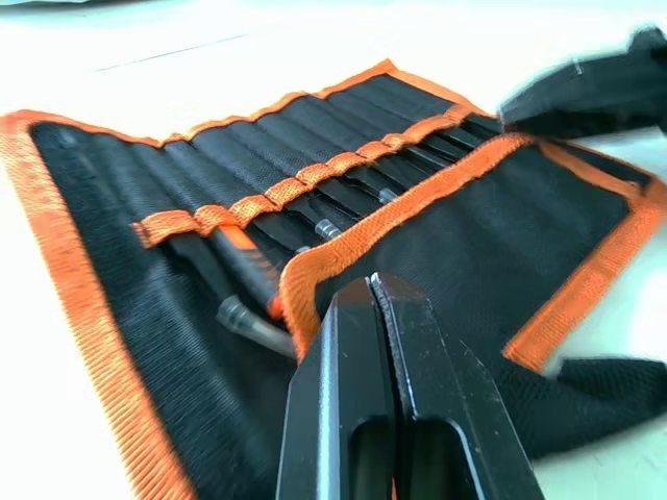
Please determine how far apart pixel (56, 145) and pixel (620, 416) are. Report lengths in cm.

approximately 17.8 cm

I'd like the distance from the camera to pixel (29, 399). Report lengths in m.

approximately 0.086 m

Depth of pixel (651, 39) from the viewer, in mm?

approximately 158 mm

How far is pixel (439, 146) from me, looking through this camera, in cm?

approximately 17.7 cm

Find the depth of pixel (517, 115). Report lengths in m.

approximately 0.162 m

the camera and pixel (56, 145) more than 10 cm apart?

yes

